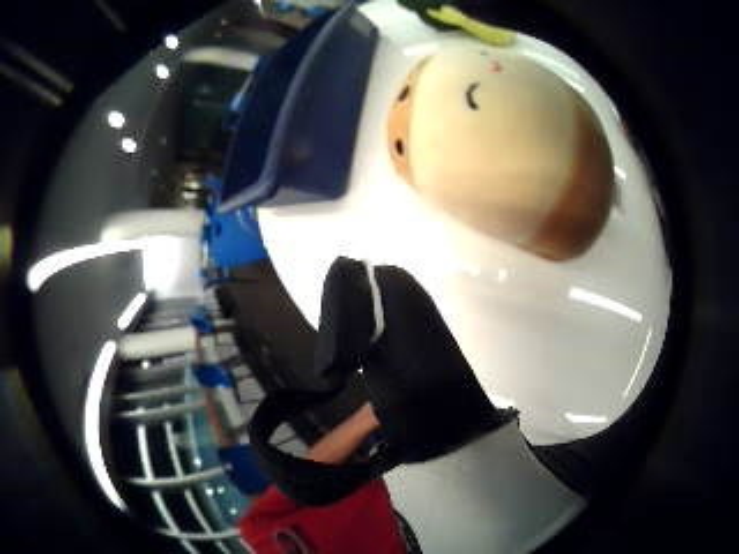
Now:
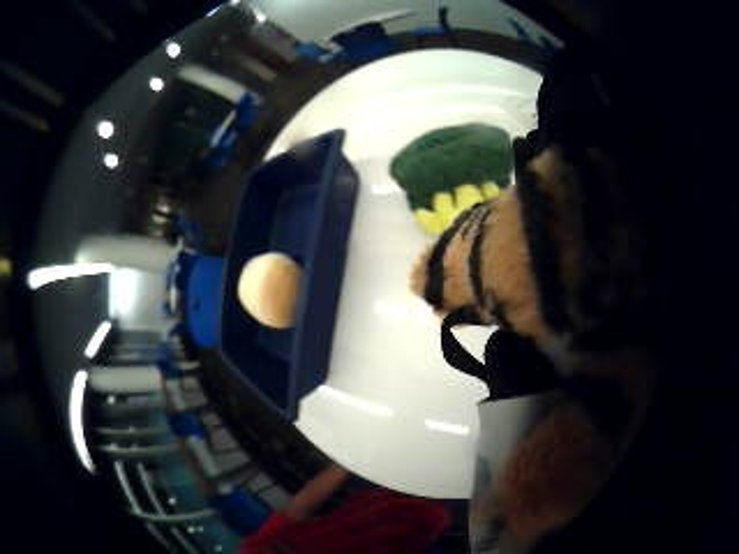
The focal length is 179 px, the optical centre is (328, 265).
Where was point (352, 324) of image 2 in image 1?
[382, 115]
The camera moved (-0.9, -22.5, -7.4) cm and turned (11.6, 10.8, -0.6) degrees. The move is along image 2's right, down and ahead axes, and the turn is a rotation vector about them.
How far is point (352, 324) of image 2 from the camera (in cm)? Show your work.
Same point in image 1: (382, 115)
Lens distortion: too large to triangulate
Depth ~ 27.2 cm
